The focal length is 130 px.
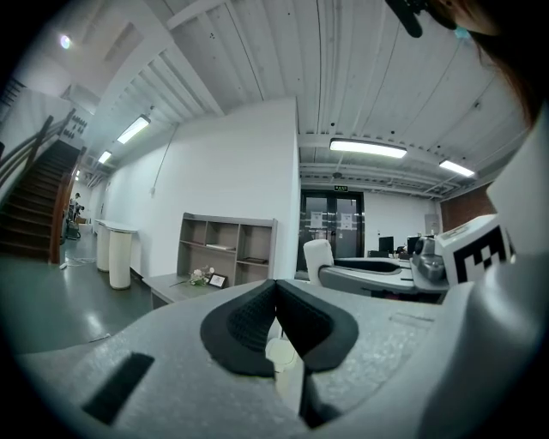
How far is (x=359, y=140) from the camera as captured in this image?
1409mm

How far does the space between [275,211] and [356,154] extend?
2.46 meters

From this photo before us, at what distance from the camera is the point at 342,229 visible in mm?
3543

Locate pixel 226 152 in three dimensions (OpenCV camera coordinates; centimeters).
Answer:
(-52.8, -70.7, 126.7)

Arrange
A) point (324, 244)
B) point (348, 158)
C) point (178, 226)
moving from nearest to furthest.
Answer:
point (324, 244), point (178, 226), point (348, 158)

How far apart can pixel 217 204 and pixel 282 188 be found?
24.78 inches

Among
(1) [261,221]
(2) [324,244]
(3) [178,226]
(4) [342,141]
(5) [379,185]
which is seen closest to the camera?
(2) [324,244]

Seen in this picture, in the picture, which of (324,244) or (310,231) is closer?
(324,244)

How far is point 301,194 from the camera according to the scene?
3940 mm

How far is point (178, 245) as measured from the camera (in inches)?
40.18

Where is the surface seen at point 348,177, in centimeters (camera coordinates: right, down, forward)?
(210.4, -115.3, 331.7)

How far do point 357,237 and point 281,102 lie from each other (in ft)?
12.31

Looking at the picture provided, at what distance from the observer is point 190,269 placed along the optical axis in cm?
109.8

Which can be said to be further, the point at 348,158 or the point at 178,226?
the point at 348,158

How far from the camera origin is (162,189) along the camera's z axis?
1.40 metres

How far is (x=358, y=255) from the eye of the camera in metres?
3.34

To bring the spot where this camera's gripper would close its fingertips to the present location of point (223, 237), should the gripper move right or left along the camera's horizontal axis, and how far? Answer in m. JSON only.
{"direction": "left", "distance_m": 0.460}

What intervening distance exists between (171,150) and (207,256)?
171.2cm

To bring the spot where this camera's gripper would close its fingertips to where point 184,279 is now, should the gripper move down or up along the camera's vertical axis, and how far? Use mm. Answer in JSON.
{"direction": "down", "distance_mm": 496}

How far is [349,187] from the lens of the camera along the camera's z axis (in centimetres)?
319.3

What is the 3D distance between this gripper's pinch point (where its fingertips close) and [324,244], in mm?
67

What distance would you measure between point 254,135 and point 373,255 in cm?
361.2

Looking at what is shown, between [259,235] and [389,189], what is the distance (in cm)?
416.1

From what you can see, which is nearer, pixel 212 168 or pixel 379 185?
pixel 212 168

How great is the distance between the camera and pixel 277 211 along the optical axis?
1.04 metres

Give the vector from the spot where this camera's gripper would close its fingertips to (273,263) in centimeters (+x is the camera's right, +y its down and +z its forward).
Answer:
(-2.0, 27.4, 77.2)

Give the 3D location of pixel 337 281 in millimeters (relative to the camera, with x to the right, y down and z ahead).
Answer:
(67, 69, 123)
